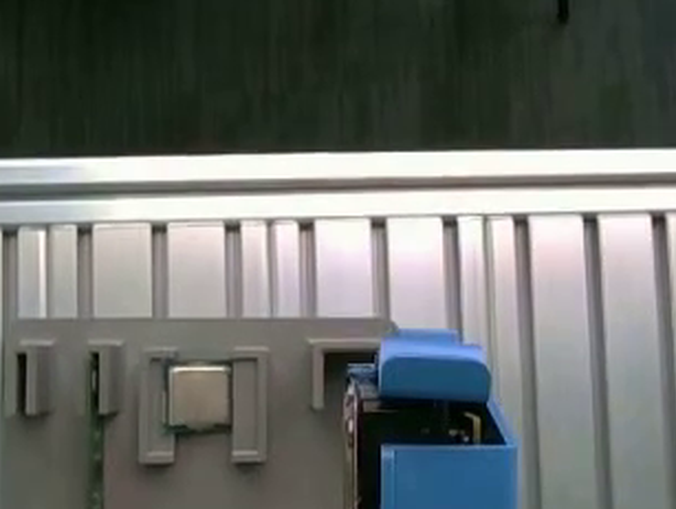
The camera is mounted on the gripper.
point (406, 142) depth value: 1314 mm
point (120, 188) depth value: 478 mm
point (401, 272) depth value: 477 mm
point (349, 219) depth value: 479 mm
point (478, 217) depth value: 484 mm
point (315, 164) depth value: 481 mm
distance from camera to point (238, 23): 1328 mm
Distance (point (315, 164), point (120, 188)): 107 mm
